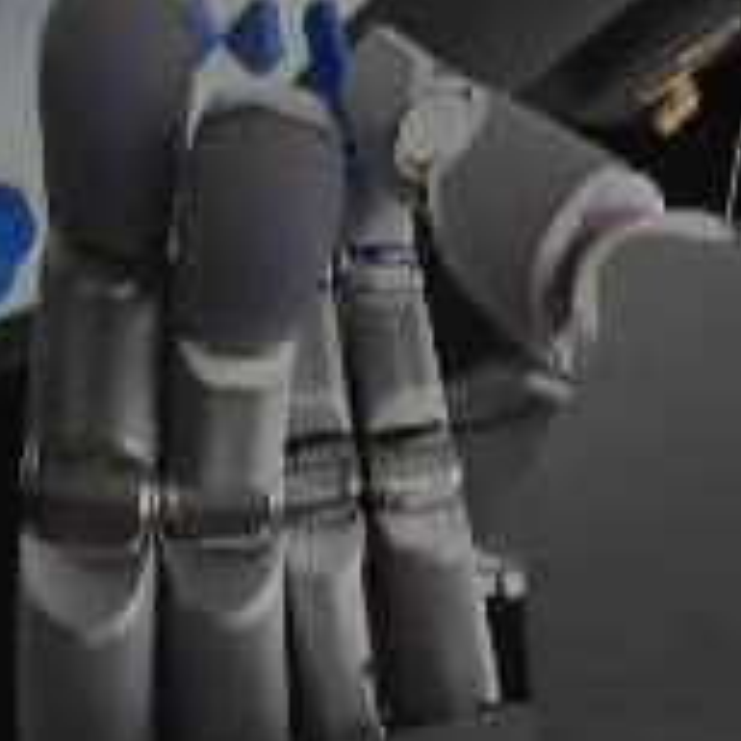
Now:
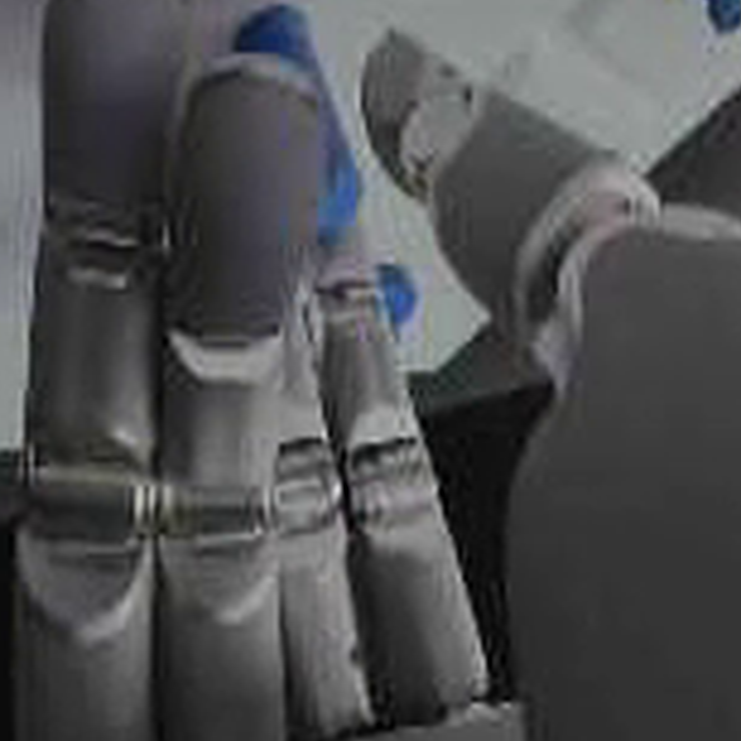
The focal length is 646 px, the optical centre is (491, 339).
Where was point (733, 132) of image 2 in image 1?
out of view
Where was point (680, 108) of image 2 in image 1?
out of view
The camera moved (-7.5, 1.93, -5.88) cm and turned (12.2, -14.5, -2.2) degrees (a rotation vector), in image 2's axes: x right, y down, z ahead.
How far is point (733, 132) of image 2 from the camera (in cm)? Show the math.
In image 1: out of view, so can't triangulate
Estimated depth ≈ 38.3 cm
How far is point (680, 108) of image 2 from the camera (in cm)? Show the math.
In image 1: out of view, so can't triangulate
Estimated depth ≈ 30.4 cm
